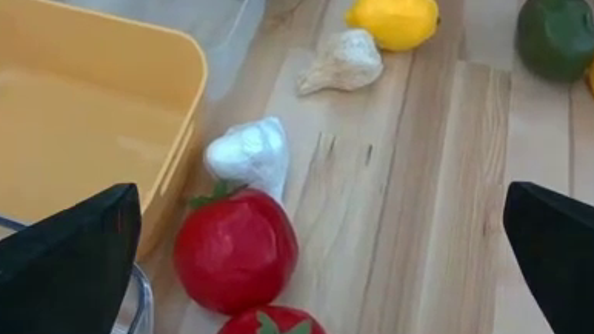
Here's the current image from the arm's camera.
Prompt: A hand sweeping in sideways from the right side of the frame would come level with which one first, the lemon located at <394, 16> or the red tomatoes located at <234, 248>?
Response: the lemon

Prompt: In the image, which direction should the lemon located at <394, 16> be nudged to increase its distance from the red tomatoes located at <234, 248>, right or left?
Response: right

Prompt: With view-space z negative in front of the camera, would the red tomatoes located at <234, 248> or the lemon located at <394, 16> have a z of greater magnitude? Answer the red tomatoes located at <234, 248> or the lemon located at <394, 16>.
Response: the lemon

